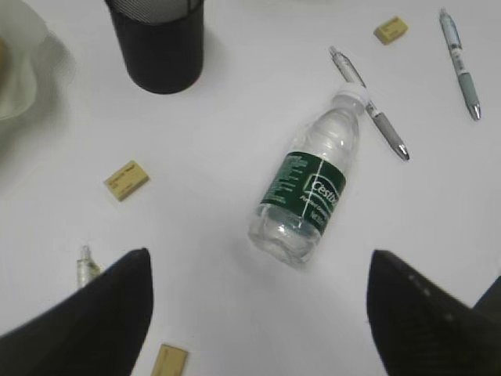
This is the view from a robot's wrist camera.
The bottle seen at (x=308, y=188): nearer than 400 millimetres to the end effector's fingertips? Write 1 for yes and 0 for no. 1
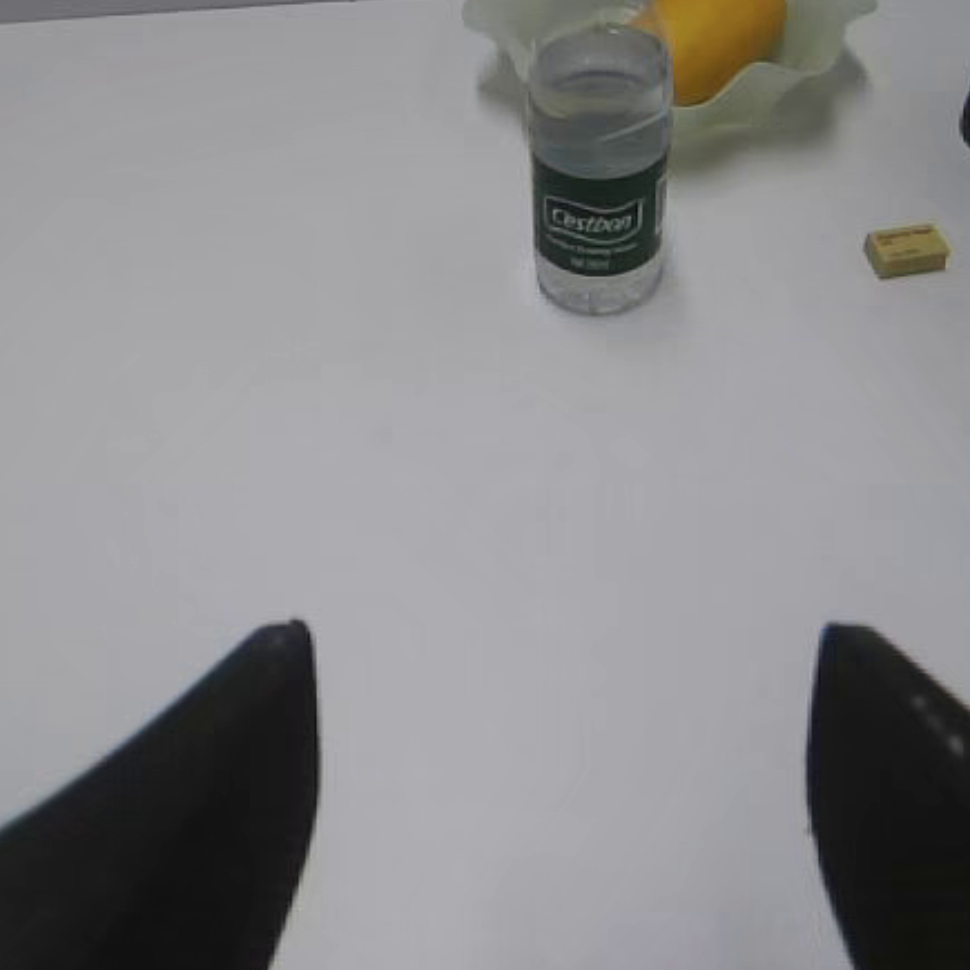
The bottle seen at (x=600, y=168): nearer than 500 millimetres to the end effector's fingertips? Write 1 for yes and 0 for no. 1
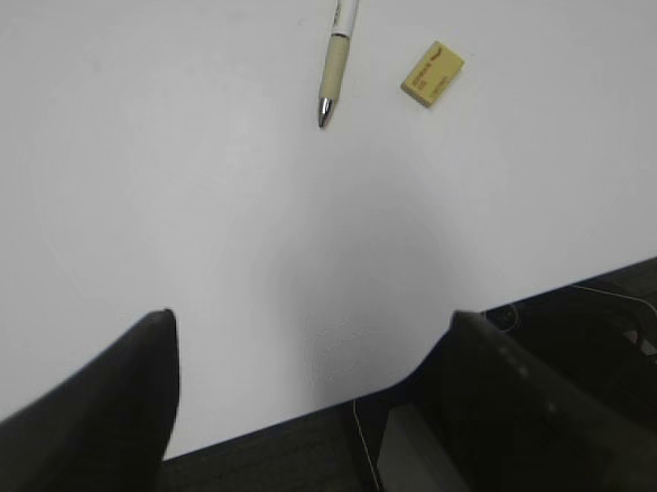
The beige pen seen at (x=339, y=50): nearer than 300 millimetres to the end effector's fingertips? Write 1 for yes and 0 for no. 1
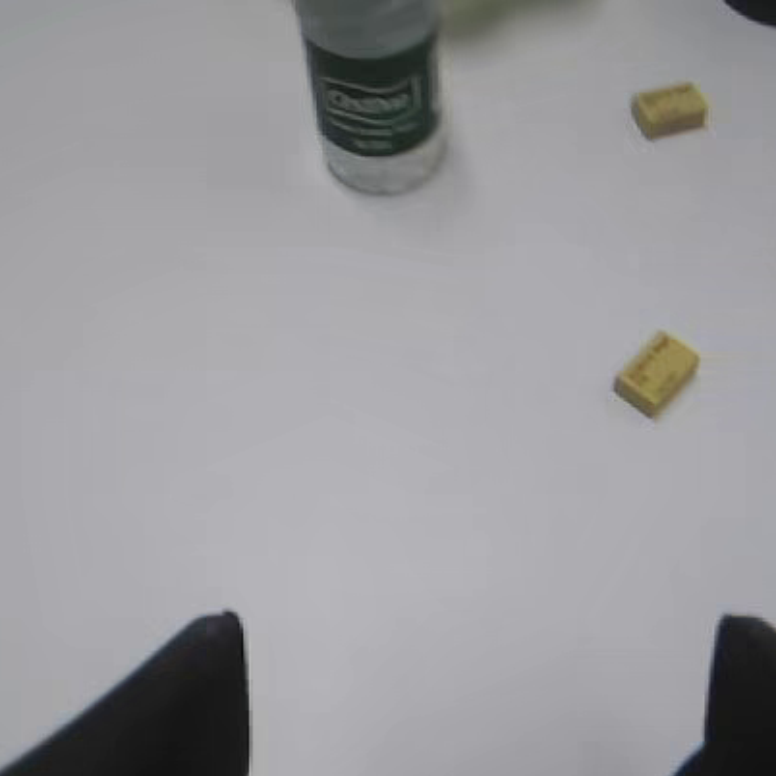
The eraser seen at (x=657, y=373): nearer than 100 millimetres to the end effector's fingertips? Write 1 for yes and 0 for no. 0
